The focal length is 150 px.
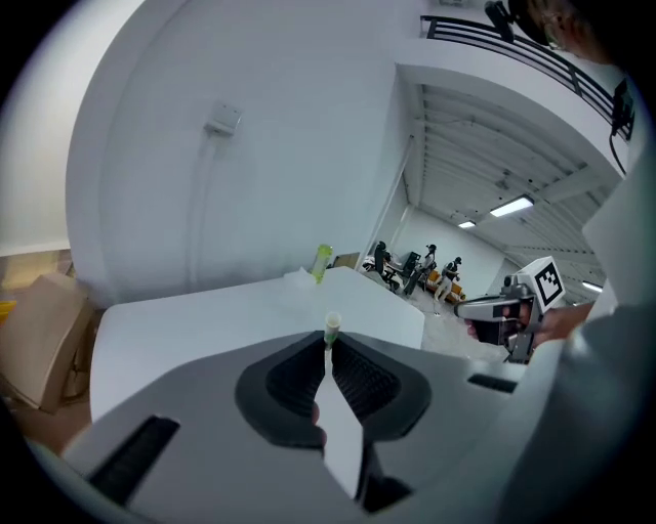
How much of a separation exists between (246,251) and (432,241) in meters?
6.447

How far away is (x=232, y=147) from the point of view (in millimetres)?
342

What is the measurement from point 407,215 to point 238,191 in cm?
613.9

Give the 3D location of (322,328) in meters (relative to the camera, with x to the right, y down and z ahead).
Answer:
(-0.022, 0.210, 0.452)

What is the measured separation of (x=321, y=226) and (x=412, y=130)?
1985 mm

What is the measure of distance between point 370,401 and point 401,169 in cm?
230.8

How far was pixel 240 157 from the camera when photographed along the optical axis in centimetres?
37.7

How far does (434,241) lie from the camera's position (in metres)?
5.289

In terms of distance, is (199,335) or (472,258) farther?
(472,258)

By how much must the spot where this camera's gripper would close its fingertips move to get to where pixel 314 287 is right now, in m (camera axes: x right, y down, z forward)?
(-0.067, 0.052, 0.485)

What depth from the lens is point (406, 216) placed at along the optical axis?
5434mm

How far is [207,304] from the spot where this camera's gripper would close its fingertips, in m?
0.422

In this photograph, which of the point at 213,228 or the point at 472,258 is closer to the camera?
the point at 213,228

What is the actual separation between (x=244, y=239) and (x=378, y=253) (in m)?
2.935

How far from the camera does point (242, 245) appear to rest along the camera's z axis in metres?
0.541

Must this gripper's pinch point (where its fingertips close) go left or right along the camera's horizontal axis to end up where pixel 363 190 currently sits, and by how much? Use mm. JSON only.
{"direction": "right", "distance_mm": 272}

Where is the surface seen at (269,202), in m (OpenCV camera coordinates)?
(-0.232, -0.224, 0.552)

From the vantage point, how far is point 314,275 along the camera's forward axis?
0.664m

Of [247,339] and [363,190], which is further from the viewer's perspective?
[363,190]

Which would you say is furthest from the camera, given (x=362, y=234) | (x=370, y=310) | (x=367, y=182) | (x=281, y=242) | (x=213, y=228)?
(x=362, y=234)

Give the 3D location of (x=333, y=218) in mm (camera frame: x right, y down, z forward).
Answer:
(28, -280, 1009)

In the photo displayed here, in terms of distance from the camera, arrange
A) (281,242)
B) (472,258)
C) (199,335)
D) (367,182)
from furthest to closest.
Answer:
(472,258), (367,182), (281,242), (199,335)

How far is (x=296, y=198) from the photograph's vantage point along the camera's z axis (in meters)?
0.658

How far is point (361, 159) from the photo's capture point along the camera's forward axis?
92.9cm

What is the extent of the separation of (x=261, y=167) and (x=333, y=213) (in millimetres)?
586

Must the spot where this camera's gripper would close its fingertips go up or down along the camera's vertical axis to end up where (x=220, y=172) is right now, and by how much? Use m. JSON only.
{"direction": "up", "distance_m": 0.307}

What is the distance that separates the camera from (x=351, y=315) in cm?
55.8
